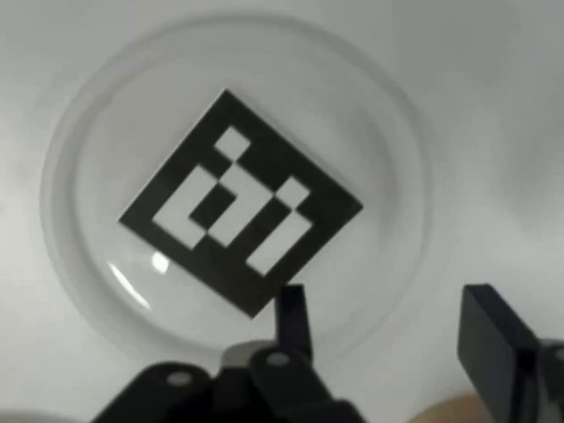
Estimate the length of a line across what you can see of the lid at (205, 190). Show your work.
Physical span: about 12.4 cm
Opposite edges: (42, 199), (429, 180)
Span in pixels = sqrt((429 - 42)^2 + (199 - 180)^2) = 387 px
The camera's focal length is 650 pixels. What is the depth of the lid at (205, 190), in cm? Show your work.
Distance from the camera = focal length * physical span / span in pixels = 650 * 12.4 / 387 = 20.8 cm
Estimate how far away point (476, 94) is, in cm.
19.3
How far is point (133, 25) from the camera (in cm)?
18.8
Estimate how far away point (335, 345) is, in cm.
23.2
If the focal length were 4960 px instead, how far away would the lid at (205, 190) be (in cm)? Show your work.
Distance from the camera = focal length * physical span / span in pixels = 4960 * 12.4 / 387 = 158.9 cm
